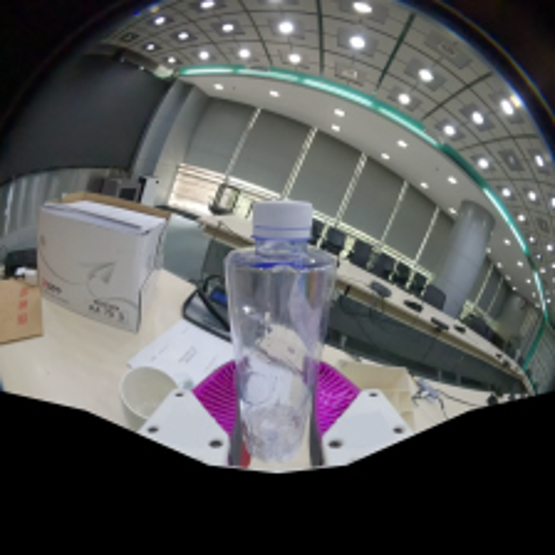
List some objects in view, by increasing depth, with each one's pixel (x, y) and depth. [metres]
- white cup: [142, 390]; 0.221 m
- white paper sheet: [189, 353]; 0.405 m
- beige tray: [395, 382]; 0.432 m
- black office chair: [432, 296]; 2.744 m
- black office chair: [224, 204]; 4.728 m
- black office chair: [335, 241]; 4.738 m
- black office chair: [360, 253]; 4.758 m
- black office chair: [385, 263]; 4.880 m
- black office chair: [400, 276]; 4.998 m
- black office chair: [419, 281]; 5.062 m

